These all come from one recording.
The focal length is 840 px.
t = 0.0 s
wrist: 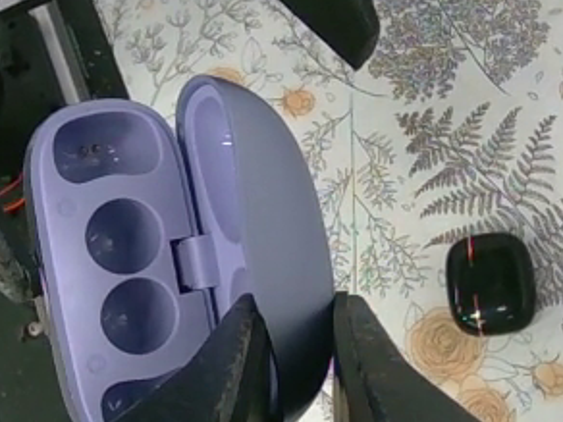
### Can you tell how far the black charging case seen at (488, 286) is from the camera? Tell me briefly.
Maybe 42.3 cm.

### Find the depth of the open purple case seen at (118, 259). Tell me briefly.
Depth: 14.6 cm.

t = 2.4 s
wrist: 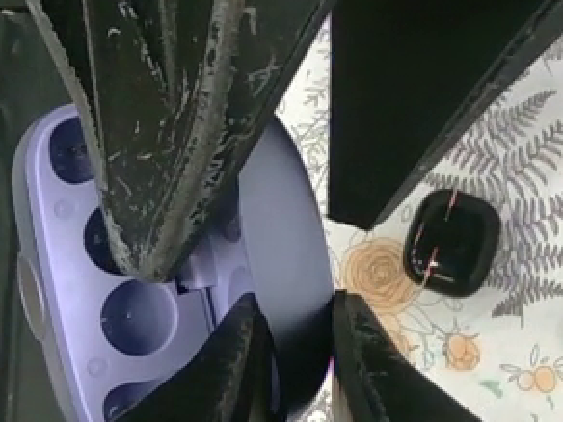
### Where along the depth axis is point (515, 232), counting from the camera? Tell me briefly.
Roughly 43.8 cm from the viewpoint.

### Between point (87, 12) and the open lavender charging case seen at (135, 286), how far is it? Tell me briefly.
4.8 cm

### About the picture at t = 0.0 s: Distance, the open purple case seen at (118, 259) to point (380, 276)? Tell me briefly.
33.3 cm

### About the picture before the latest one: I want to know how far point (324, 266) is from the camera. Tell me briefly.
14.1 cm, roughly.

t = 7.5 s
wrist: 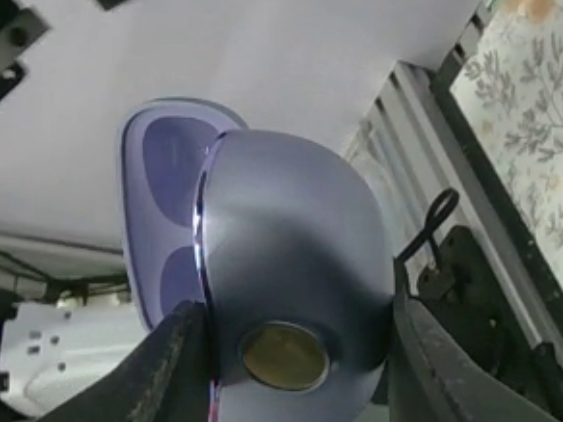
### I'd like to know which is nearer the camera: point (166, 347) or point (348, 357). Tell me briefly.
Closer: point (166, 347)

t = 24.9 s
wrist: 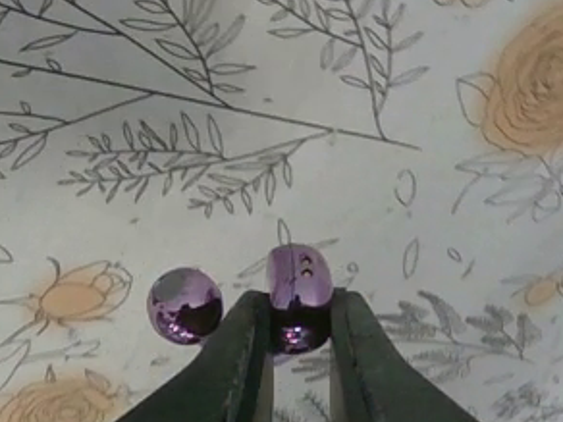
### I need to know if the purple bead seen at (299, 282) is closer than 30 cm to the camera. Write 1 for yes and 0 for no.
1

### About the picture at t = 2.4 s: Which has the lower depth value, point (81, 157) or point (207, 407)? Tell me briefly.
That's point (207, 407).

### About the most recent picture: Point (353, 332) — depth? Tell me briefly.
Looks like 11.9 cm.

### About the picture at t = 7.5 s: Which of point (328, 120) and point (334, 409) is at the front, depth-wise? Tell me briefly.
Point (334, 409), it seems.

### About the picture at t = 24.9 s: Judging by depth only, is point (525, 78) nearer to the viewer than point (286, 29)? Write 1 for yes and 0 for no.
0

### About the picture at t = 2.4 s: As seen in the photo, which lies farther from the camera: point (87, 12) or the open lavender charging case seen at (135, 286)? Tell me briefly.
Probably the open lavender charging case seen at (135, 286).

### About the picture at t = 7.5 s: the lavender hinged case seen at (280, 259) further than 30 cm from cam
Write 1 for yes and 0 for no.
0

